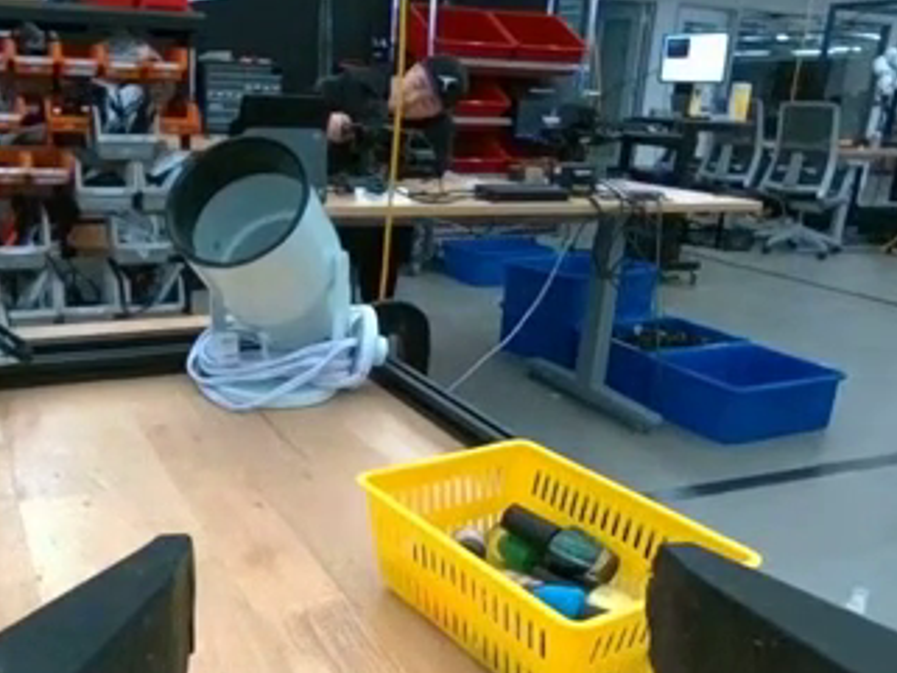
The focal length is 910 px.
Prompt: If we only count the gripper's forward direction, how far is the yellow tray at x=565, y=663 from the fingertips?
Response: about 19.3 cm

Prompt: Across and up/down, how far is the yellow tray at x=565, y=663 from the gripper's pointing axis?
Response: 8.0 cm right; 15.2 cm down

